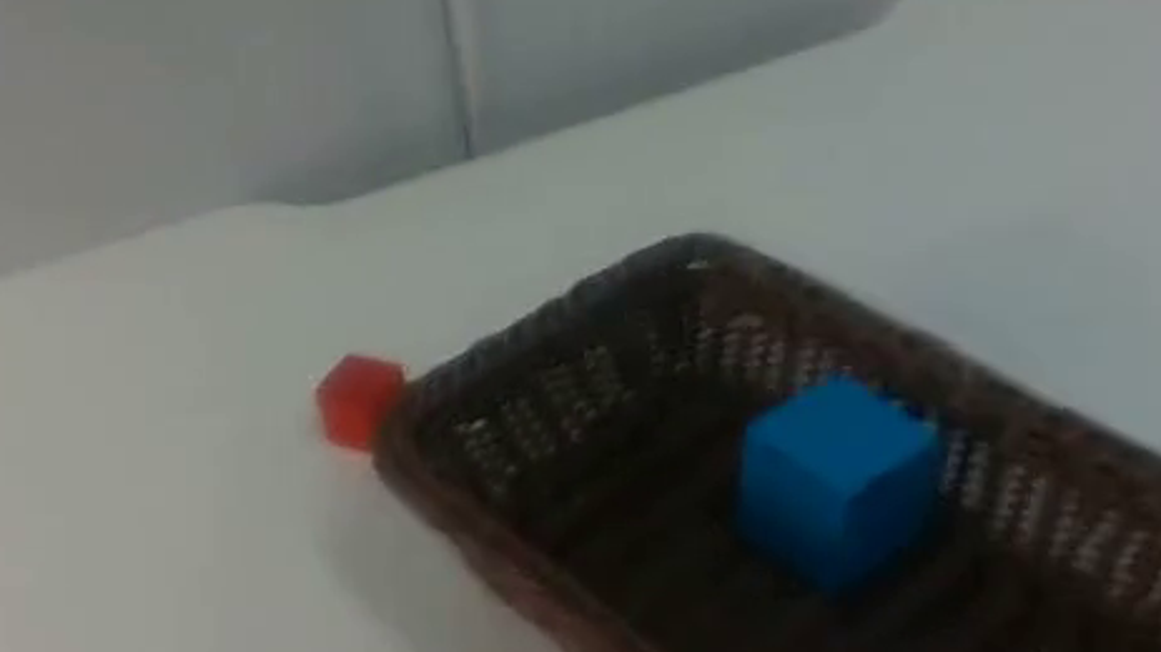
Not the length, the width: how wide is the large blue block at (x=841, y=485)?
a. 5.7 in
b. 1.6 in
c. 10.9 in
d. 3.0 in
d. 3.0 in

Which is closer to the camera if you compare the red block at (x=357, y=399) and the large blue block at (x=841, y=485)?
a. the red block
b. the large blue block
b. the large blue block

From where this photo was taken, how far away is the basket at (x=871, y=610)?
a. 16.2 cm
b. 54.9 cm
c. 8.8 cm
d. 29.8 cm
b. 54.9 cm

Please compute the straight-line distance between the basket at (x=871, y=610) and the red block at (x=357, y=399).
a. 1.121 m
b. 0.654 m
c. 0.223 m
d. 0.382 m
c. 0.223 m

